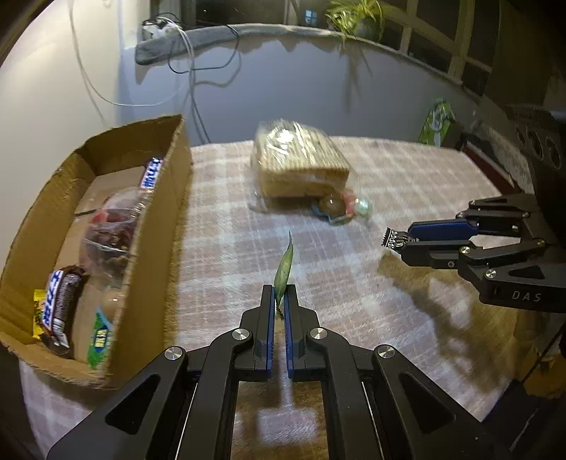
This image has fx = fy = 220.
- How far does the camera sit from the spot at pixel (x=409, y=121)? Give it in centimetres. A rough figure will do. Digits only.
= 72
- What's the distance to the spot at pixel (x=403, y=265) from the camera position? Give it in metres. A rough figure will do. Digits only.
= 0.17
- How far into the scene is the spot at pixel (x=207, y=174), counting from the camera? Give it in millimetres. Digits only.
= 231
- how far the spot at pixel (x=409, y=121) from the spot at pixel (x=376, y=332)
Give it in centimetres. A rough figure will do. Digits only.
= 95
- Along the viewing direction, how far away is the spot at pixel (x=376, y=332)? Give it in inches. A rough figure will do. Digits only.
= 5
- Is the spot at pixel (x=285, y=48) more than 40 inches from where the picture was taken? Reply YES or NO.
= NO
